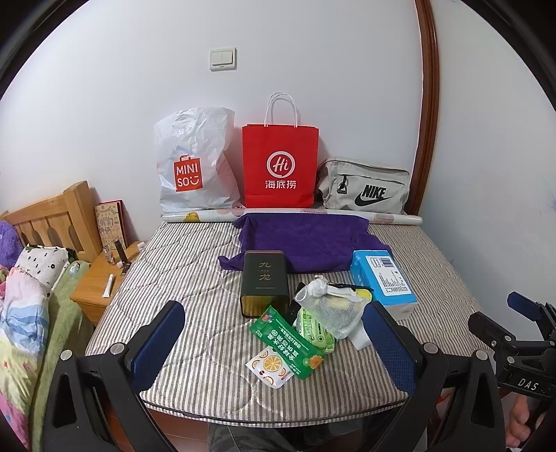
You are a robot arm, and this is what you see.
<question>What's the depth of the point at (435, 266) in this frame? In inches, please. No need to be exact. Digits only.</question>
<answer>19</answer>
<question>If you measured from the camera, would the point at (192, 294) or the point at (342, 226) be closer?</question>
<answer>point at (192, 294)</answer>
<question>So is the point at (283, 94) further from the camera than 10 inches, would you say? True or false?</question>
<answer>true</answer>
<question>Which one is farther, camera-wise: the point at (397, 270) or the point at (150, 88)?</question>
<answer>point at (150, 88)</answer>
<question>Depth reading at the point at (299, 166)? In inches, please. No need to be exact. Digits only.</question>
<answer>25</answer>
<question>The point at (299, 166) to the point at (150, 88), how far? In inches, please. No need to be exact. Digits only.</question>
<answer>24</answer>
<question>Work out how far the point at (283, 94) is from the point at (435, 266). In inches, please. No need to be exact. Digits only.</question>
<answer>28</answer>
